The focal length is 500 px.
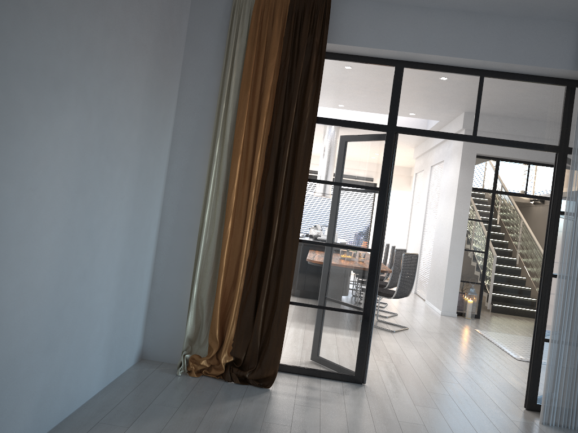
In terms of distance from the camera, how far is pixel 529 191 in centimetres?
833

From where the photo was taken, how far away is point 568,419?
148 inches

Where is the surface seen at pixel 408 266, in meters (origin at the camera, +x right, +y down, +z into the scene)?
(1.55, 0.82, 6.49)

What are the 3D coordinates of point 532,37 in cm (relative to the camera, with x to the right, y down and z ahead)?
(190, -129, 389)

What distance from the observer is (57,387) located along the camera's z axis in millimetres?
2689

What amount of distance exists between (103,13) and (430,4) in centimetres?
249

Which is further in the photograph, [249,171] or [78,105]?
[249,171]

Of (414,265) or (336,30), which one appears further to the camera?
(414,265)

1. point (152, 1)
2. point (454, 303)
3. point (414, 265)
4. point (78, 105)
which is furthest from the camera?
point (454, 303)

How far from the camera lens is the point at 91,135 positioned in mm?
2689

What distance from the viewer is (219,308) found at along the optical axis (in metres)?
3.82

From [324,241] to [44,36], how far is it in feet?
8.66

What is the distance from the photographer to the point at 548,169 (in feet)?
27.3

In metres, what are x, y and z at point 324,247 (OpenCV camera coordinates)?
(0.30, 0.37, 4.17)

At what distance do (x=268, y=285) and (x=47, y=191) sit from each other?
1.91 metres

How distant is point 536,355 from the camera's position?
4.03m

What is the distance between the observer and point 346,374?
13.5ft

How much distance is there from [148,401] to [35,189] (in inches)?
65.5

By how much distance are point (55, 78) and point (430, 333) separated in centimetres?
567

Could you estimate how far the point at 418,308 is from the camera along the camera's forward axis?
8.58 meters

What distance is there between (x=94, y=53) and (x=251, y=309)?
7.06 ft

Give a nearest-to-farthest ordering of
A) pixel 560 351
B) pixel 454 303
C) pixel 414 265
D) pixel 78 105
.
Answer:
pixel 78 105, pixel 560 351, pixel 414 265, pixel 454 303

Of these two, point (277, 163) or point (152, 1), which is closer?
point (152, 1)
